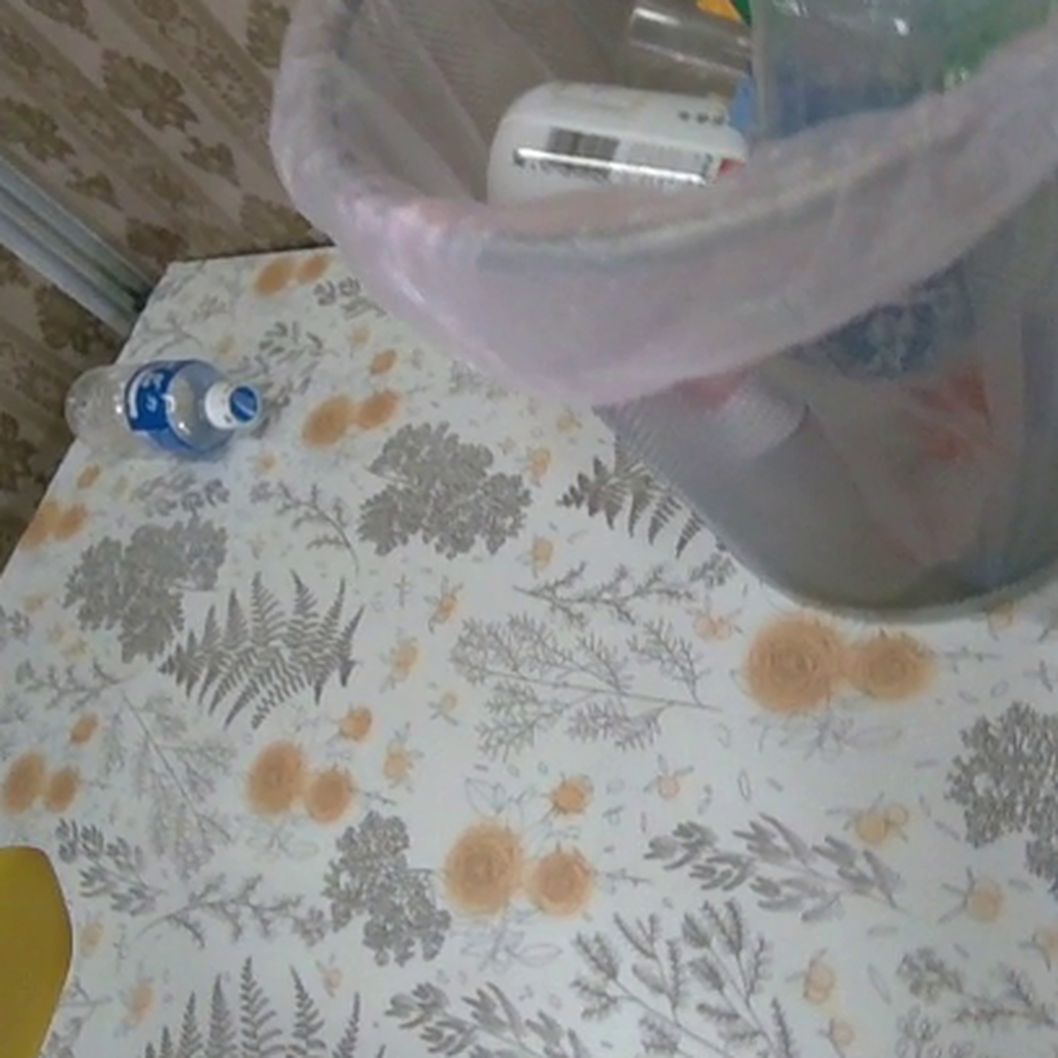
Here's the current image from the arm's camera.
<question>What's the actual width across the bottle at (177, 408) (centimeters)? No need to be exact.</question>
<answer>About 6 cm across.</answer>
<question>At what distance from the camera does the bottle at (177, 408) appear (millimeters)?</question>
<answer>Maybe 678 mm.</answer>
